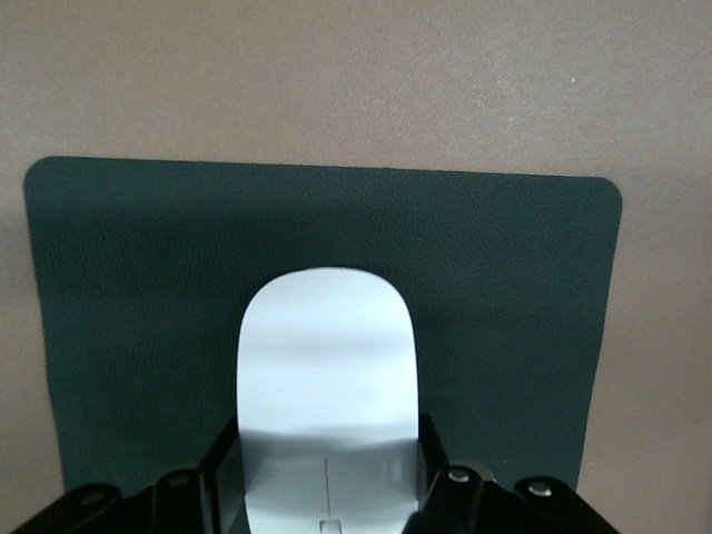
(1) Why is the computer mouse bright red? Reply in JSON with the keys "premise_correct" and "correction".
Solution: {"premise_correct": false, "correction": "The computer mouse is white, not bright red."}
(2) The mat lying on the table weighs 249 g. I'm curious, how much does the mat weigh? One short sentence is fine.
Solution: The mat weighs 249 g.
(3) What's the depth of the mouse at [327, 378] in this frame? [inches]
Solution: About 5.7 inches.
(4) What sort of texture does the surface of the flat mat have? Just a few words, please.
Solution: Fine, pebbled leather-like grain
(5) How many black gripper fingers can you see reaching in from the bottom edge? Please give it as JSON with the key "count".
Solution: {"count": 2}
